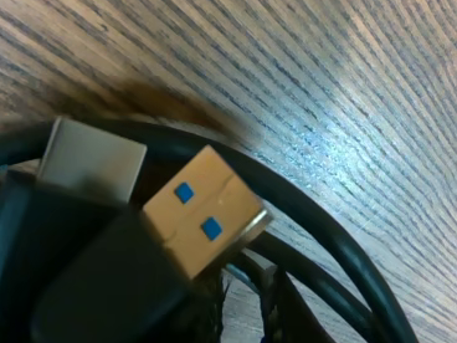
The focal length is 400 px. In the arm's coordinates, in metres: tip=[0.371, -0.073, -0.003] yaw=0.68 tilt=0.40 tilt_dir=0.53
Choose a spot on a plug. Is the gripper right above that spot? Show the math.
Plug: at (205, 214)
Going straight down, the gripper lands at: (241, 281)
Error right in the image ≈ -0.011 m
Error up in the image ≈ 0.034 m
Image right, in the arm's axes = (cos(yaw), sin(yaw)) = (cos(0.68), sin(0.68)) = (0.778, 0.629)
Image up, in the arm's axes = (-sin(yaw), cos(yaw)) = (-0.629, 0.778)
Move = error right × image right + error up × image up = -0.011 × (0.778, 0.629) + 0.034 × (-0.629, 0.778) = (-0.030, 0.020) m
Goal = tip + move = (0.371, -0.073) + (-0.030, 0.020) = (0.341, -0.053) m
Distance to move = √((-0.030)² + 0.020²) = 0.036 m
Lined up (within 0.02 m)? 0.036 ≥ 0.02, so no
